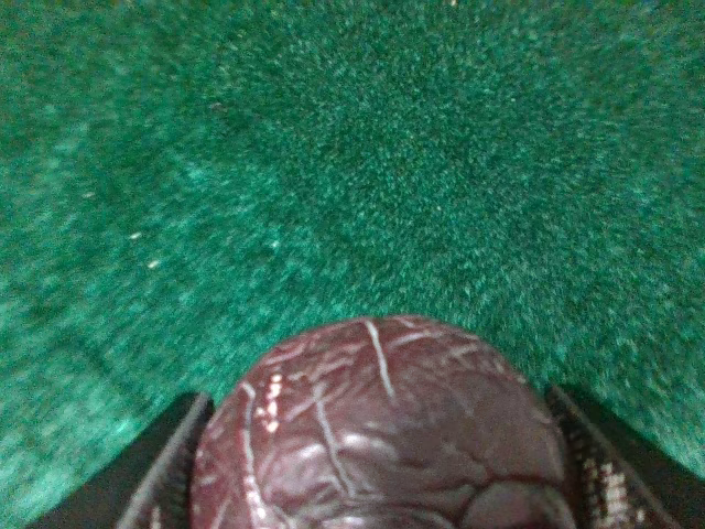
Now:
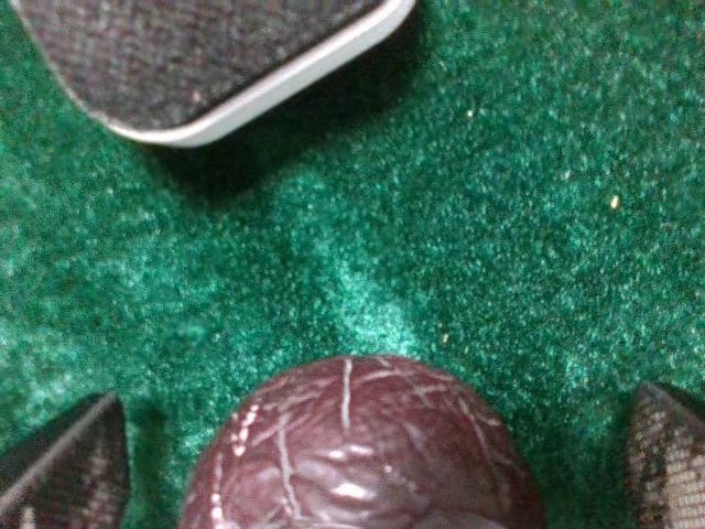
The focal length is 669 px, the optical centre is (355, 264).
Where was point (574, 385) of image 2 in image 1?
out of view
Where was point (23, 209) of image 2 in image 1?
out of view
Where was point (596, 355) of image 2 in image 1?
out of view
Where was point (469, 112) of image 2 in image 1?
out of view
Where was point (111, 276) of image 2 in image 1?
out of view
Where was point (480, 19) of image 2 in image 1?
out of view
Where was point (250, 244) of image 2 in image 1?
out of view
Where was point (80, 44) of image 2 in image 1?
out of view
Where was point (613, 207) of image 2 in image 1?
out of view
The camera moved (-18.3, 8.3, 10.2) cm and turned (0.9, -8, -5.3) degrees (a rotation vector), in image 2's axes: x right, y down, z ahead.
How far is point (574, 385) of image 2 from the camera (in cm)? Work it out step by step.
Same point in image 1: out of view, so can't triangulate
Depth ≈ 13.3 cm
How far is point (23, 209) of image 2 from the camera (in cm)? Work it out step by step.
Same point in image 1: out of view, so can't triangulate
Depth ≈ 12.9 cm
